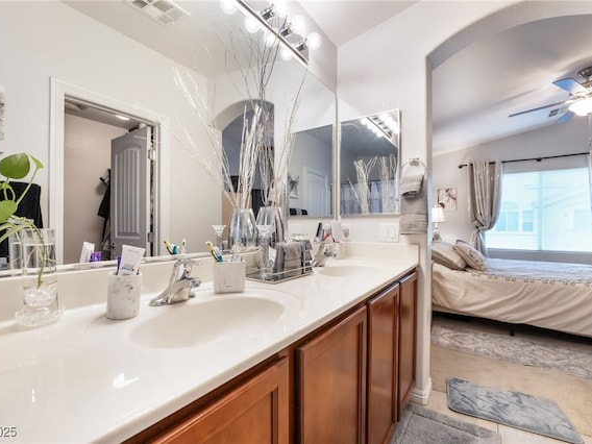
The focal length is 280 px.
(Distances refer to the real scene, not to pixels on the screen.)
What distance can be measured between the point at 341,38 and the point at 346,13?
0.69 ft

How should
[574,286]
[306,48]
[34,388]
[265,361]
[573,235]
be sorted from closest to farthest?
[34,388]
[265,361]
[306,48]
[574,286]
[573,235]

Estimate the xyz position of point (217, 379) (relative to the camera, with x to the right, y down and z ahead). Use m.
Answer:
(-0.13, 0.25, 0.45)

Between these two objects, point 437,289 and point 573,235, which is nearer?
point 437,289

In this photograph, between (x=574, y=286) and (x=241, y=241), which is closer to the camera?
(x=241, y=241)

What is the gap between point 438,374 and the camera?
2.07 meters

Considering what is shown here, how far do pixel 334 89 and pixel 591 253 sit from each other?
494 centimetres

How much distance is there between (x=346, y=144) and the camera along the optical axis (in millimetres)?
2084

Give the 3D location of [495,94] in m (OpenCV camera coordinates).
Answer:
(2.23, -1.43, 3.20)

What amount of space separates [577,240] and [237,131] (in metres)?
5.63

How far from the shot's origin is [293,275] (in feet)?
4.20

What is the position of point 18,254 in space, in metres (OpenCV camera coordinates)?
(-0.69, 0.08, 0.69)

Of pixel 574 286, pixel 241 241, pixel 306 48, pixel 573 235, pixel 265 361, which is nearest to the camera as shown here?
pixel 265 361

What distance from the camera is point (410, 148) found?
5.82ft

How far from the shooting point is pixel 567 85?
2702 mm

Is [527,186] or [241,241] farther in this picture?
[527,186]

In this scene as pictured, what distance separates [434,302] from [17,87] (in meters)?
3.42

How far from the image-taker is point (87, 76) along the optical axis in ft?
2.68

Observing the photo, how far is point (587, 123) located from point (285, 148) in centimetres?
521

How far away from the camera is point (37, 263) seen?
26.9 inches

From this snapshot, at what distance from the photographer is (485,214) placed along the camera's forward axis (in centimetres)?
499

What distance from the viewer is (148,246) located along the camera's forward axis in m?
1.00

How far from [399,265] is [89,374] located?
58.3 inches
